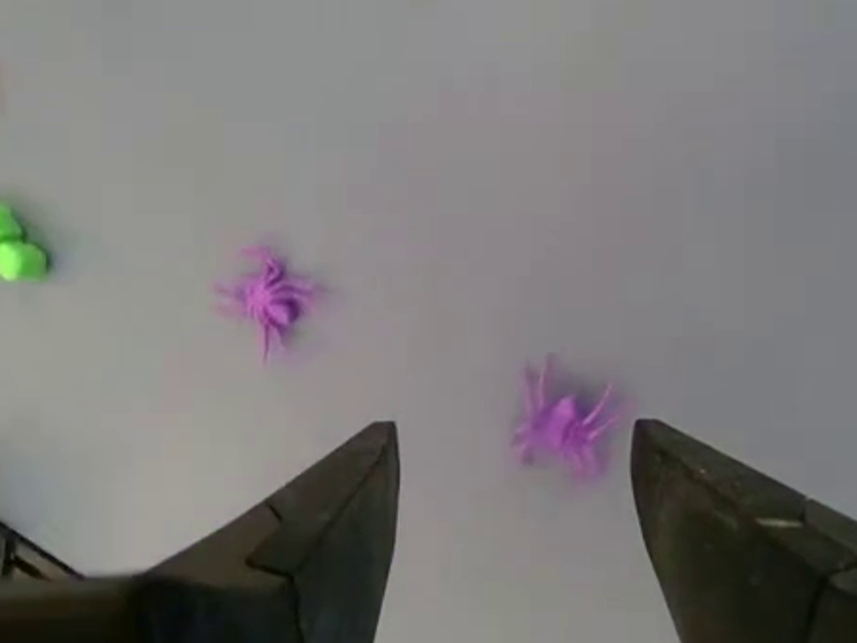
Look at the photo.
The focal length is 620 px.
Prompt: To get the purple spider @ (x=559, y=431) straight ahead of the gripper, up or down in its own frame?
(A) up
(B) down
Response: B

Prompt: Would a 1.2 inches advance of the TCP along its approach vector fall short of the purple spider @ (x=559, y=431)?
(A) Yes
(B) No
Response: A

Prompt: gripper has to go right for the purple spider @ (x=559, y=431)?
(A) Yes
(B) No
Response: A

